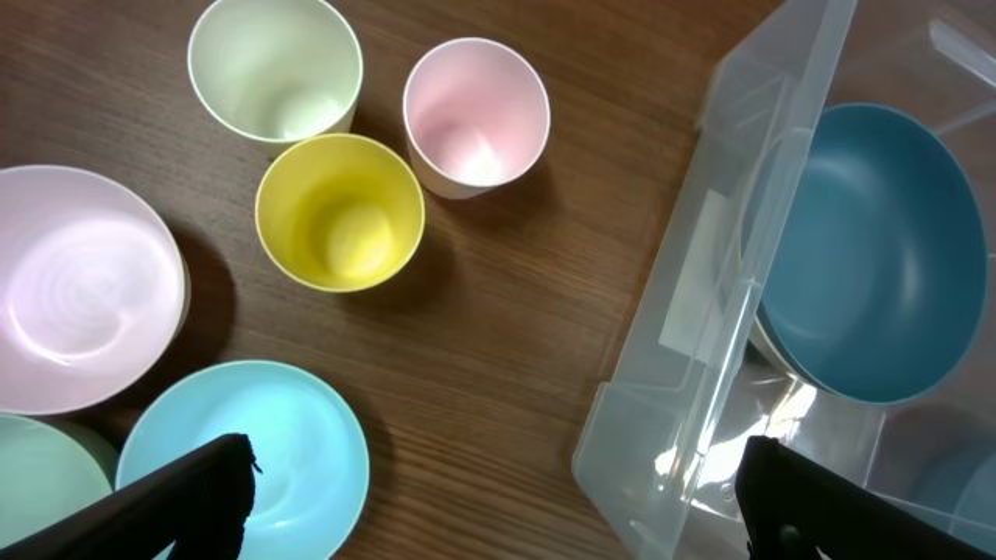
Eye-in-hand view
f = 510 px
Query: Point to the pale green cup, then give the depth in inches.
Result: [274, 66], 11 inches
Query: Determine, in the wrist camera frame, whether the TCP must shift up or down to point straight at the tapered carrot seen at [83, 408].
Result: Not in view.
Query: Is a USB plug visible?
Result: No.
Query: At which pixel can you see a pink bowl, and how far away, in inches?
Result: [78, 288], 11 inches
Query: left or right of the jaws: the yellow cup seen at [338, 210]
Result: left
